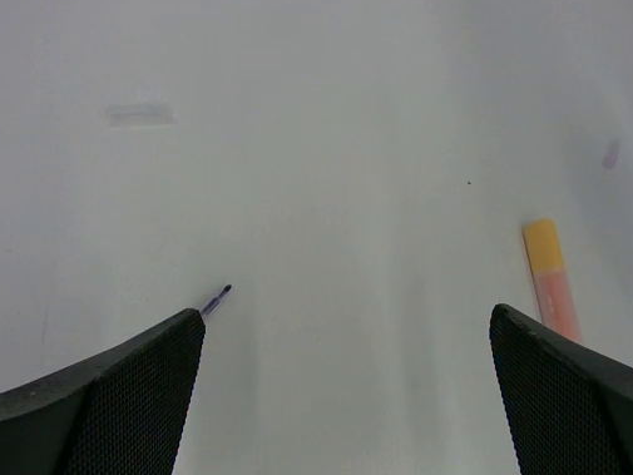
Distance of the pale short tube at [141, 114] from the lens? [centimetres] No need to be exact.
36
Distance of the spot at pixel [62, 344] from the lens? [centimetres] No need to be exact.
29
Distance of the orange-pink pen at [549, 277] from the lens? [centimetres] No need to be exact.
36
